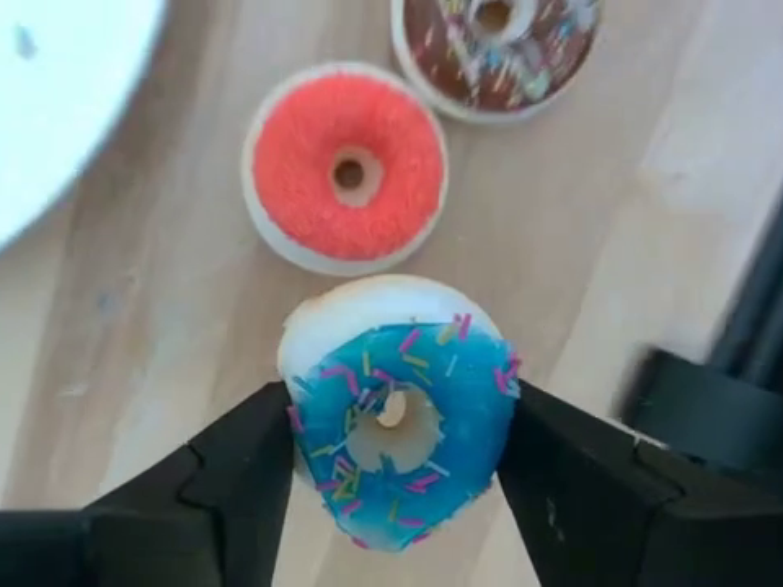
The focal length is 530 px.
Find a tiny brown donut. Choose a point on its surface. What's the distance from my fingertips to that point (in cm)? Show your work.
Where the fingertips would meet: at (387, 391), depth ≈ 11.0 cm
Tiny brown donut: at (498, 41), depth ≈ 12.0 cm
Forward = object depth − fingertip depth = 12.0 − 11.0 = 1.0 cm
Right of the fingertips ≈ 2.6 cm
Down from the fingertips ≈ -7.8 cm
Straight-line distance = √(forward² + right² + down²) = √(1.0² + 2.6² + (-7.8)²) = 8.3 cm
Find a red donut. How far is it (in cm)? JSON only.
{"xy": [349, 168], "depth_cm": 11.9}
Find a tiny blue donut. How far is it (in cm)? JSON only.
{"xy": [400, 392], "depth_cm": 9.8}
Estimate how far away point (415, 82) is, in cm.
12.6
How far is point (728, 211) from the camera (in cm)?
15.0
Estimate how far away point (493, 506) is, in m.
0.159
